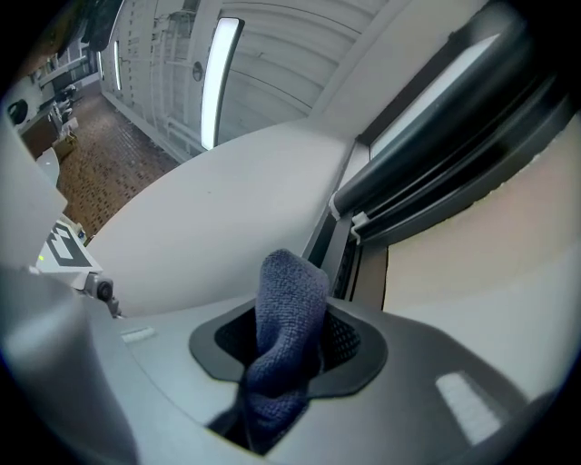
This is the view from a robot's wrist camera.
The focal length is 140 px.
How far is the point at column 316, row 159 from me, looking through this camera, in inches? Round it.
roughly 16 in
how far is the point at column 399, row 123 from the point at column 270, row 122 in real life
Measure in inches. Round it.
roughly 45 in
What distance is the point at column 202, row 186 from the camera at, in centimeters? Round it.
roughly 20 cm
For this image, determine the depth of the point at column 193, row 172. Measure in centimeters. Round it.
roughly 20 cm
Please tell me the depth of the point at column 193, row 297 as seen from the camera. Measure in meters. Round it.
roughly 0.14 m
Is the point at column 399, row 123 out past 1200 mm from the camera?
no
